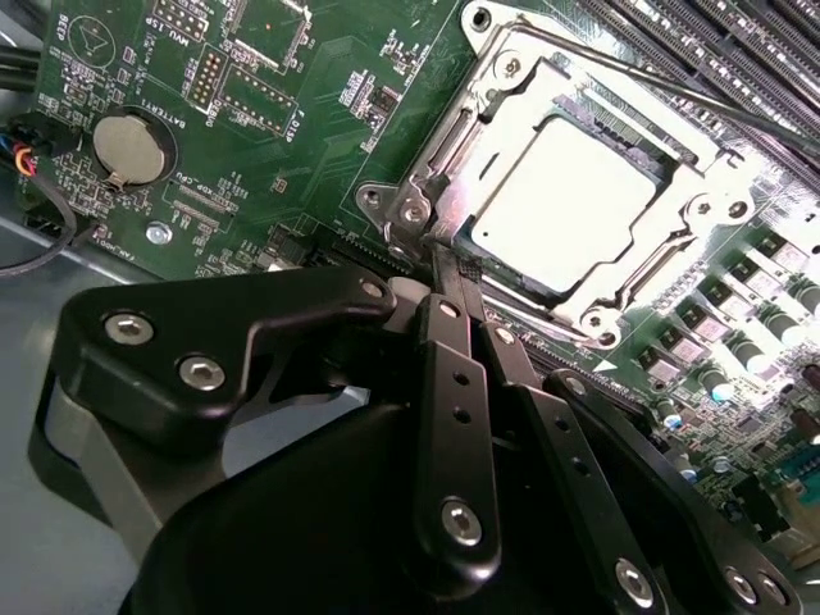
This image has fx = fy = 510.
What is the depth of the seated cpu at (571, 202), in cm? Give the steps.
True size ≈ 4.2 cm
Endpoints: (522, 274), (609, 148)
Apparent size = √((609 − 522)² + (274 − 148)²) = 153 px
Depth = focal length × true size ÷ apparent size = 510 × 4.2 ÷ 153 = 14.0 cm
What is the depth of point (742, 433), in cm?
19.7
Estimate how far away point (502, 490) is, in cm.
8.3
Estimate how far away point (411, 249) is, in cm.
15.8
